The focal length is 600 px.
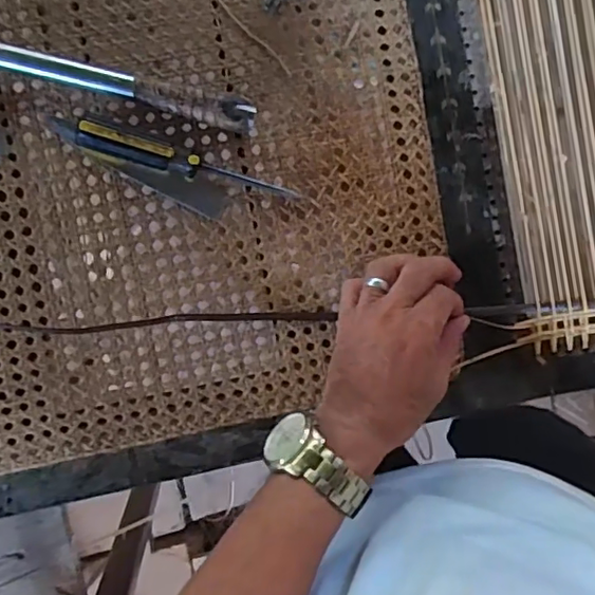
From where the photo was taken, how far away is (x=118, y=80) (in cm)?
41.8

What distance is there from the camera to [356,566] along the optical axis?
0.393 meters

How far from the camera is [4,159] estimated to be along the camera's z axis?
423 millimetres

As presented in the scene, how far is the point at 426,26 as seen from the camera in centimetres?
46.0

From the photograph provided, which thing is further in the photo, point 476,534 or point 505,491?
point 505,491

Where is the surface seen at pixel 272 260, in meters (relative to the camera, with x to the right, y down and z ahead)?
(-0.019, -0.029, 0.460)

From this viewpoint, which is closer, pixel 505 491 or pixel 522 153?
pixel 505 491

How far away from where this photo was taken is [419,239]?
0.475m

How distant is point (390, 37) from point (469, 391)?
0.944 feet

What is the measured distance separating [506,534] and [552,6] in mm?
385

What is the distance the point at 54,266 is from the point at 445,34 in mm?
350

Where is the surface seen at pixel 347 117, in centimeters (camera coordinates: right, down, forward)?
(3.8, -13.9, 45.7)

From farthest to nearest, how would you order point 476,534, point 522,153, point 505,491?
point 522,153 > point 505,491 > point 476,534

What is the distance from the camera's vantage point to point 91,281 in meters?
0.441

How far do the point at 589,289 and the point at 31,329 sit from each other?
43.0cm

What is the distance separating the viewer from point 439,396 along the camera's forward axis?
432 mm

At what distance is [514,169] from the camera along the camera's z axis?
0.480 meters

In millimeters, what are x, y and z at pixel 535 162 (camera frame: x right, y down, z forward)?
(190, -108, 477)

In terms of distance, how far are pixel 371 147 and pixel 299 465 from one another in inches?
9.48

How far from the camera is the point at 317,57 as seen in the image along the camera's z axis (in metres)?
0.450

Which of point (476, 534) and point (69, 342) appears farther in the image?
point (69, 342)

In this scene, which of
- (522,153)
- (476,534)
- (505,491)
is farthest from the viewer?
(522,153)

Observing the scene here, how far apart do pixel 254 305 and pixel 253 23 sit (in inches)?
8.38
